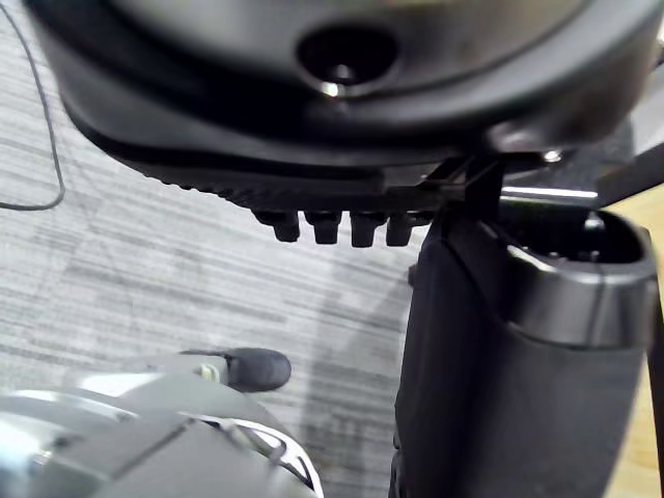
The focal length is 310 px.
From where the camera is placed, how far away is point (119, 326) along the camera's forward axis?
0.53 meters

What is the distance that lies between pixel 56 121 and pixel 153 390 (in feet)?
2.15

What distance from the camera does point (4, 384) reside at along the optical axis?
46.3cm

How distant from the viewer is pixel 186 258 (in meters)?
0.58

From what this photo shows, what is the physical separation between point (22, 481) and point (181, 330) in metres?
0.49

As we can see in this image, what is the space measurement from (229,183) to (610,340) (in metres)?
0.07

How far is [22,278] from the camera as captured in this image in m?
0.50

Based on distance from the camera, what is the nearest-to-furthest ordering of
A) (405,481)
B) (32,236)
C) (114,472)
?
(405,481), (114,472), (32,236)

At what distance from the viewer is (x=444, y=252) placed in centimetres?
6.1

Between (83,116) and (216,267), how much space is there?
579 mm

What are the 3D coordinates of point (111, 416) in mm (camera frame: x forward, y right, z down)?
(129, -98, 63)

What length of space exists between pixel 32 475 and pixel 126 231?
1.850ft

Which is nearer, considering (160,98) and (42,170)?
(160,98)

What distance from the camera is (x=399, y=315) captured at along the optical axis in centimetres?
68.6

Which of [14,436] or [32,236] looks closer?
[14,436]

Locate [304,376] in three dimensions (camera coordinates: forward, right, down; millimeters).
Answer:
(595, -79, 211)

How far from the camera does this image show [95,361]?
0.51 metres

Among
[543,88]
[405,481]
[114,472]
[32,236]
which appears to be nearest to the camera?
[543,88]

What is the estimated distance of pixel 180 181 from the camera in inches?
2.48

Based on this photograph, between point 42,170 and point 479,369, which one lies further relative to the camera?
point 42,170

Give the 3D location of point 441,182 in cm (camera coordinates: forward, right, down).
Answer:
(6.4, 2.0, -1.7)

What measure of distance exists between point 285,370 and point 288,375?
21 millimetres

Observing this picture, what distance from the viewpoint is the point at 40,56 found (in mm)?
575
